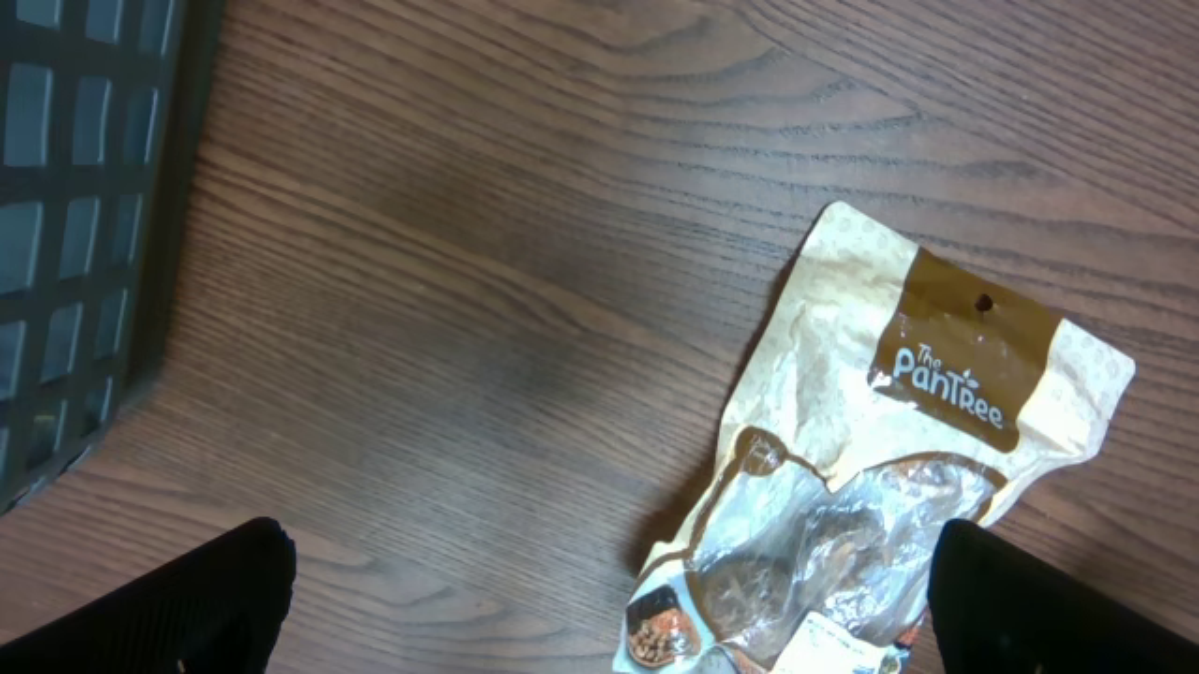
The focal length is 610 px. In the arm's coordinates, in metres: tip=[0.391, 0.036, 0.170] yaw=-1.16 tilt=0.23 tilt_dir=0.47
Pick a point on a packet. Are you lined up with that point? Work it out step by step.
Packet: at (926, 392)
Where the gripper would land: (606, 326)
Error right in the image ≈ 0.131 m
Error up in the image ≈ -0.021 m
Image right, in the arm's axes = (cos(yaw), sin(yaw)) = (cos(-1.16), sin(-1.16)) = (0.399, -0.917)
Image up, in the arm's axes = (-sin(yaw), cos(yaw)) = (0.917, 0.399)
Move = error right × image right + error up × image up = 0.131 × (0.399, -0.917) + (-0.021) × (0.917, 0.399) = (0.033, -0.129) m
Goal = tip + move = (0.391, 0.036) + (0.033, -0.129) = (0.424, -0.093) m
Distance to move = √(0.033² + (-0.129)²) = 0.133 m
Lined up (within 0.02 m)? 0.133 ≥ 0.02, so no
